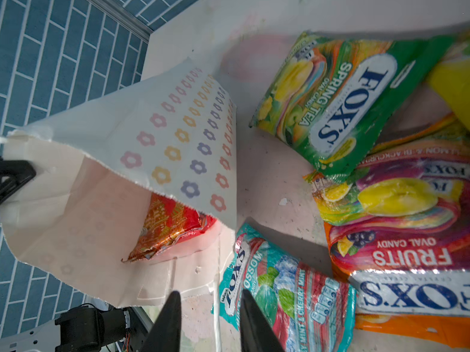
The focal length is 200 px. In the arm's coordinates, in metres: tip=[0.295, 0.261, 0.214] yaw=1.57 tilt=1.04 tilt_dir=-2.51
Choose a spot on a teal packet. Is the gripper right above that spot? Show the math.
Teal packet: pixel (306, 304)
Spot straight below the gripper: (316, 274)
Error right in the image ≈ -0.011 m
Error up in the image ≈ -0.025 m
Image right, in the arm's axes = (cos(yaw), sin(yaw)) = (cos(1.57), sin(1.57)) = (0.001, 1.000)
Image up, in the arm's axes = (-sin(yaw), cos(yaw)) = (-1.000, 0.001)
Move = error right · image right + error up · image up = -0.011 · (0.001, 1.000) + (-0.025) · (-1.000, 0.001) = (0.025, -0.011) m
Goal = tip + move = (0.295, 0.261) + (0.025, -0.011) = (0.320, 0.250) m
Distance to move = √(0.025² + (-0.011)²) = 0.027 m
Lined up (within 0.02 m)? 0.027 ≥ 0.02, so no
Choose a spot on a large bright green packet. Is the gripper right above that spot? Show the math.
Large bright green packet: pixel (340, 85)
Spot straight below the gripper: (316, 274)
Error right in the image ≈ 0.054 m
Error up in the image ≈ 0.181 m
Image right, in the arm's axes = (cos(yaw), sin(yaw)) = (cos(1.57), sin(1.57)) = (0.001, 1.000)
Image up, in the arm's axes = (-sin(yaw), cos(yaw)) = (-1.000, 0.001)
Move = error right · image right + error up · image up = 0.054 · (0.001, 1.000) + 0.181 · (-1.000, 0.001) = (-0.181, 0.054) m
Goal = tip + move = (0.295, 0.261) + (-0.181, 0.054) = (0.114, 0.315) m
Distance to move = √((-0.181)² + 0.054²) = 0.189 m
Lined up (within 0.02 m)? 0.189 ≥ 0.02, so no
